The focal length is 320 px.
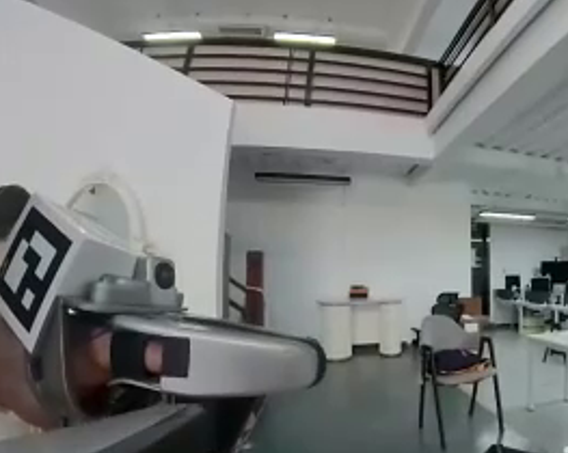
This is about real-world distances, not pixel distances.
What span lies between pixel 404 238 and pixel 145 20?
270.25 inches

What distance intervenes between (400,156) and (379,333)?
239.1 cm

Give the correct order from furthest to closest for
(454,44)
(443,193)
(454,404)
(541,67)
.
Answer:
(443,193), (454,44), (454,404), (541,67)

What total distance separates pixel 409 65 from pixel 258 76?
1761 mm

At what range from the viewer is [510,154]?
10.679 feet

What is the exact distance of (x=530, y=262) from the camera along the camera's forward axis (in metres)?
4.60

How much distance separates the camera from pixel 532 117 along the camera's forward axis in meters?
2.44

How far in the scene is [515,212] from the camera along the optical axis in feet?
14.52

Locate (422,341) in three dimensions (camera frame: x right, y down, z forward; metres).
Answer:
(0.838, 0.732, 1.834)

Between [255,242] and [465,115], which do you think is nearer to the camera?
[465,115]

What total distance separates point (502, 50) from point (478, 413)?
272.6 cm

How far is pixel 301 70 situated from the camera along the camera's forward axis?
12.075 ft

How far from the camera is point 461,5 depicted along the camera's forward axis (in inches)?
166.89

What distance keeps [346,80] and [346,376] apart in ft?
10.82

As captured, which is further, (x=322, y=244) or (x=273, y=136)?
(x=322, y=244)

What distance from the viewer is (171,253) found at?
5.983 ft

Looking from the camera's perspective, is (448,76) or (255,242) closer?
(448,76)

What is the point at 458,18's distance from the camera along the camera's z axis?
447.8cm

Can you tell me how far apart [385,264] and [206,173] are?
3092 mm

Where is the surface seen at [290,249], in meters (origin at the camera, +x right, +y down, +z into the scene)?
(0.079, 0.300, 4.461)

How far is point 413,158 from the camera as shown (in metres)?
3.39

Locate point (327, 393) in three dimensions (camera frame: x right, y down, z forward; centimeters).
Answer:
(32.3, 152.8, 277.4)

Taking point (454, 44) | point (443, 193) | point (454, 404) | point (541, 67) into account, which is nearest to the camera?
point (541, 67)
